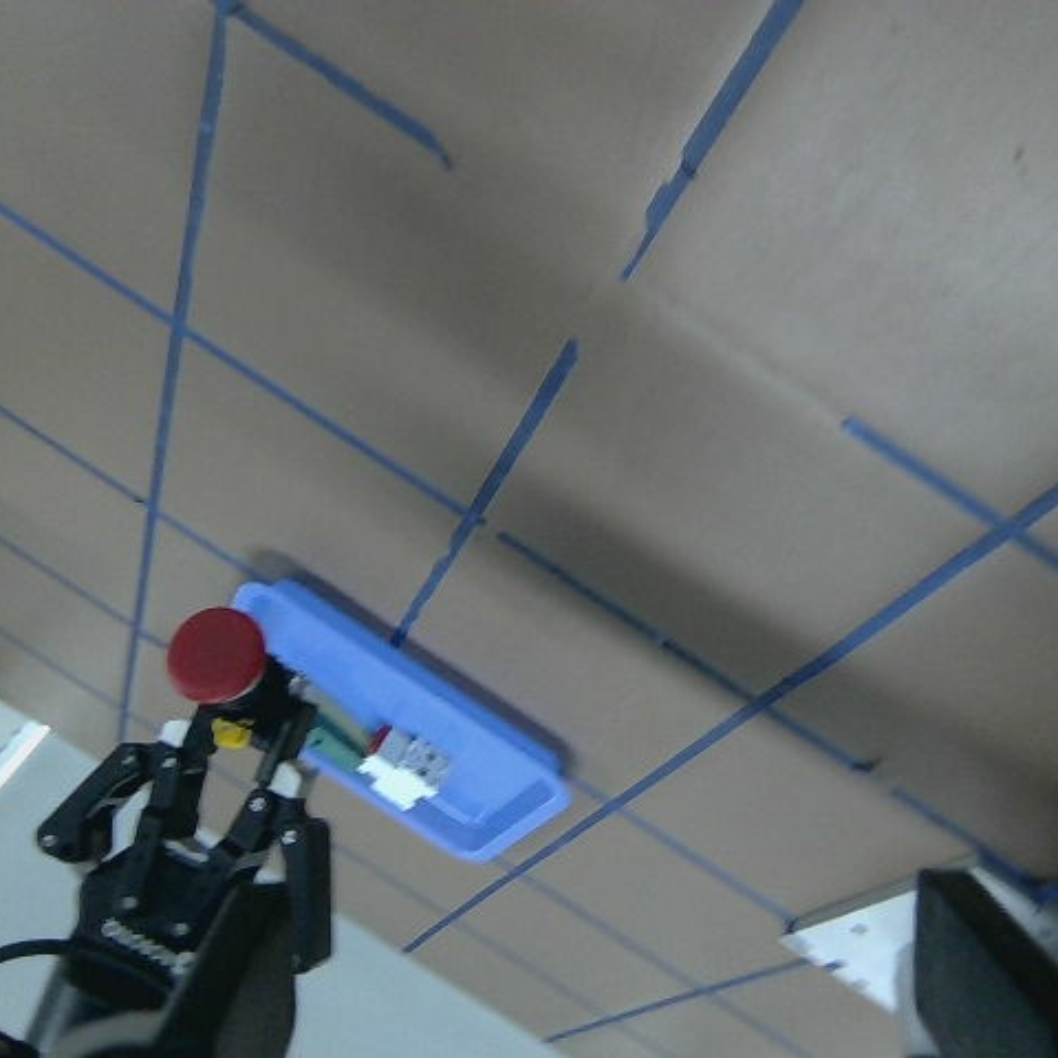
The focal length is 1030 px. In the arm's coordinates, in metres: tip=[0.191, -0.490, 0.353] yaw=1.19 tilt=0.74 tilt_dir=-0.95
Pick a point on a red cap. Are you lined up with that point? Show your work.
Red cap: at (217, 660)
Where the gripper would land if lowered straight down: (954, 122)
Offset right in the image ~ -0.246 m
Offset up in the image ~ -0.209 m
Image right, in the arm's axes = (cos(yaw), sin(yaw)) = (cos(1.19), sin(1.19)) = (0.372, 0.928)
Image up, in the arm's axes = (-sin(yaw), cos(yaw)) = (-0.928, 0.372)
Move = offset right * image right + offset up * image up = -0.246 * (0.372, 0.928) + (-0.209) * (-0.928, 0.372) = (0.102, -0.306) m
Target = tip + move = (0.191, -0.490) + (0.102, -0.306) = (0.293, -0.796) m
Length of the move = sqrt(0.102**2 + (-0.306)**2) = 0.323 m
Lined up (within 0.02 m)? 0.323 >= 0.02, so no
